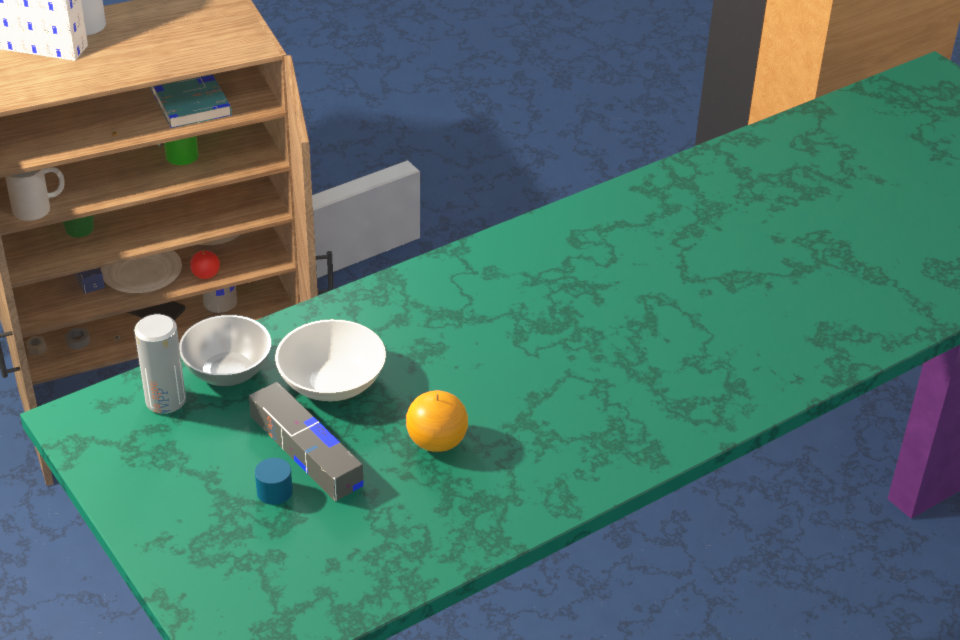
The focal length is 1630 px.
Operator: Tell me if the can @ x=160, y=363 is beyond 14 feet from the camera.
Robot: No
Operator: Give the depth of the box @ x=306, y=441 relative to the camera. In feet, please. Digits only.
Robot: 6.8
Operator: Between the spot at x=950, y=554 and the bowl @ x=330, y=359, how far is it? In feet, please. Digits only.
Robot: 4.9
